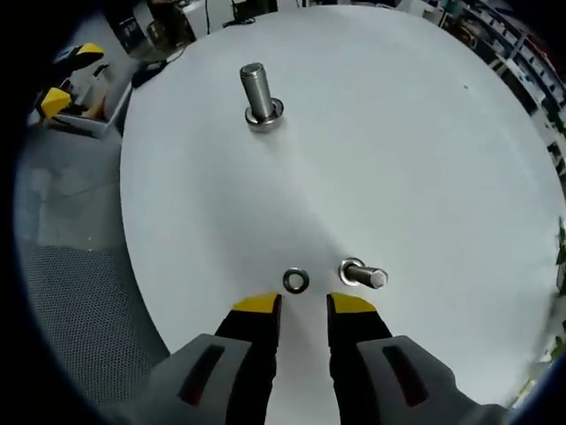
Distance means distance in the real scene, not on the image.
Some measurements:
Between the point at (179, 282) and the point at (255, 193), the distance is 10.6 cm.
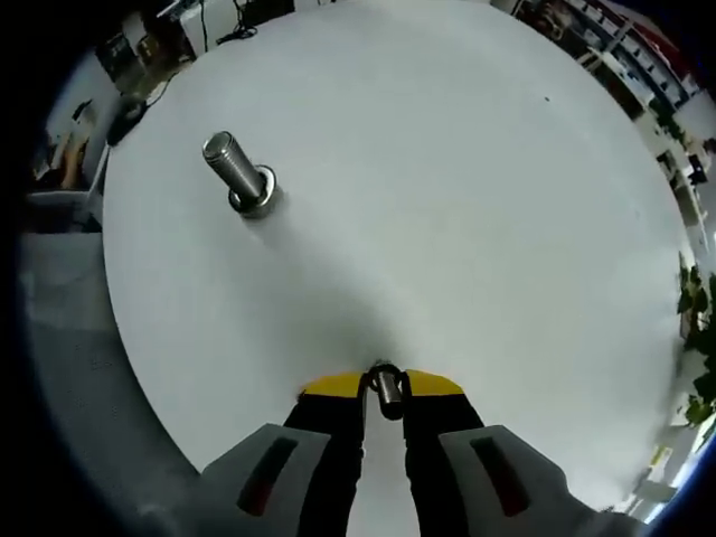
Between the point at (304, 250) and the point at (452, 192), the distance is 10.9 cm.
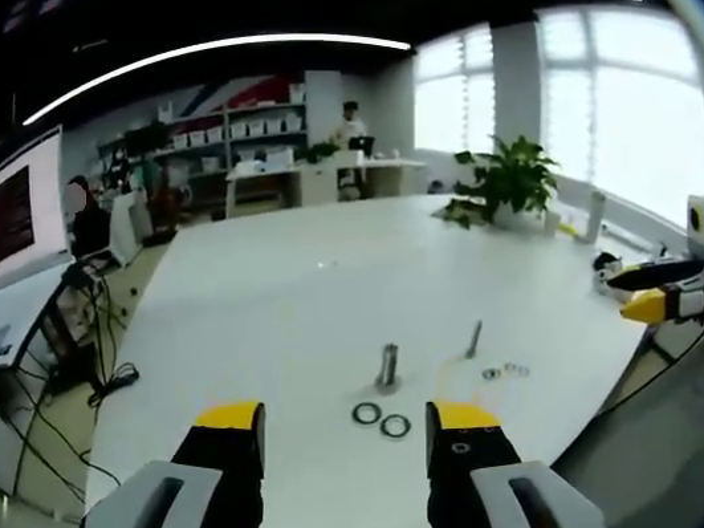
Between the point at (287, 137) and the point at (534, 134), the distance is 424.8 cm.
